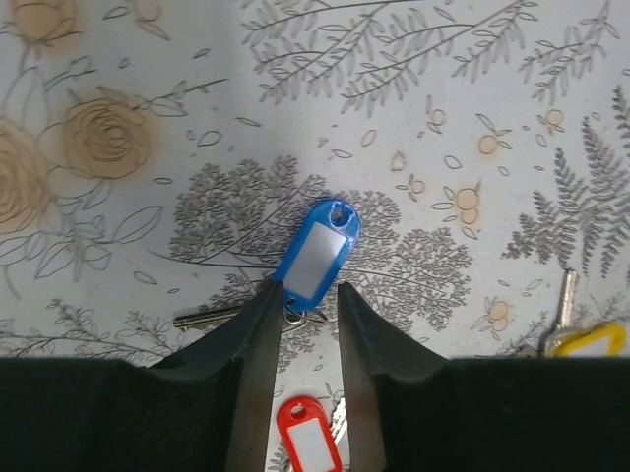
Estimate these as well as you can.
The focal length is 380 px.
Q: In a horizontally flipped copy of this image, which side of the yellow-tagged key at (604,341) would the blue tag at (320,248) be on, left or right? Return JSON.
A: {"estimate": "right"}
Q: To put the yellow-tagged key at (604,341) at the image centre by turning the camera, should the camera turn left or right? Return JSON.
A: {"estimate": "right"}
